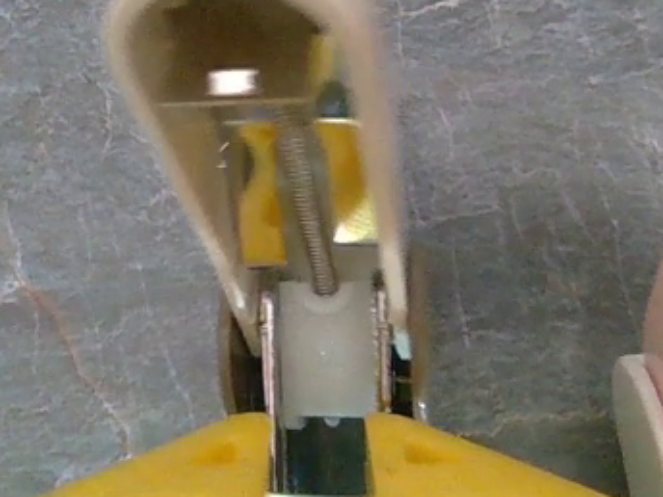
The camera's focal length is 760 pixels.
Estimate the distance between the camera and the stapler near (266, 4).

Its depth is about 6.1 cm.

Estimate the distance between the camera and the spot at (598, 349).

Its depth is about 11.6 cm.

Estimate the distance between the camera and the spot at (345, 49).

Its depth is about 6.0 cm.

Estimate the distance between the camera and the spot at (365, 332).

Its depth is about 10.0 cm.

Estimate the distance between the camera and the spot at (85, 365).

Its depth is about 12.9 cm.

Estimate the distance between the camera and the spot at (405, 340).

Its depth is about 10.1 cm.

